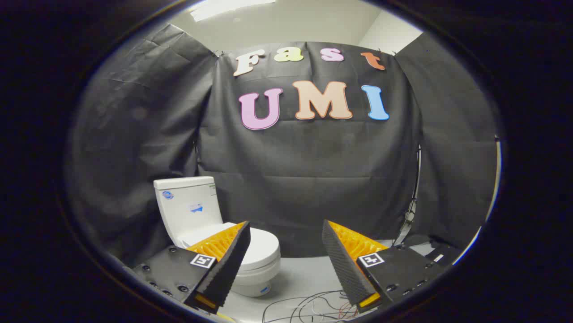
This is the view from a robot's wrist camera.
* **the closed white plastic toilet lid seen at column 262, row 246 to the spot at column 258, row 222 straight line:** 0.43 meters
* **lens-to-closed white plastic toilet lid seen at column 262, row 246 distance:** 0.46 meters
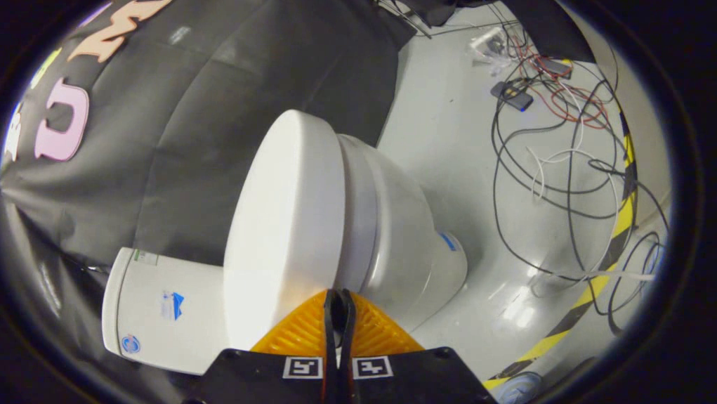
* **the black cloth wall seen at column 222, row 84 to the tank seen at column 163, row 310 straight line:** 0.63 meters
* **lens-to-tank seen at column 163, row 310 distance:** 0.27 meters
